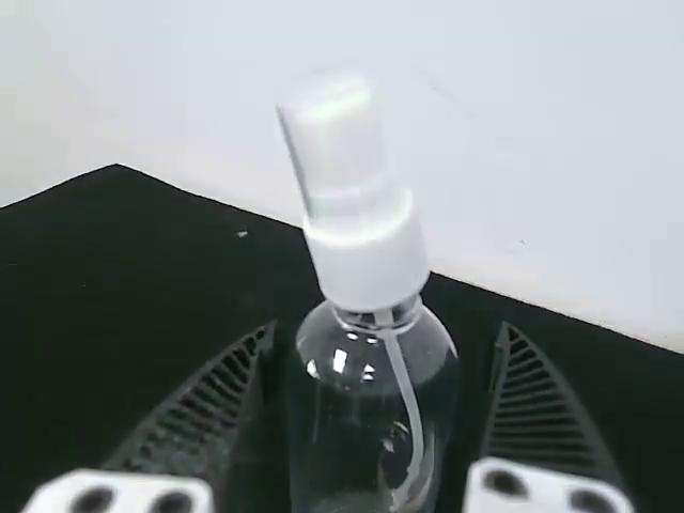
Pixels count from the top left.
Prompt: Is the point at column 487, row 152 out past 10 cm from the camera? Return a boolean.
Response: True

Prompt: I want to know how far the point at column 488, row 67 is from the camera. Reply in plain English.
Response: Depth: 25.0 cm.

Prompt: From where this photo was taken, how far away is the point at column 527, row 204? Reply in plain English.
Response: 27.1 cm, roughly.

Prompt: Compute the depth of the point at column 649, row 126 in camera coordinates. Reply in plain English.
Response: The camera is 22.3 cm from the point at column 649, row 126.

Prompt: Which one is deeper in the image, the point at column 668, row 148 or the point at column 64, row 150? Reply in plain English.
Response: The point at column 64, row 150 is further away.

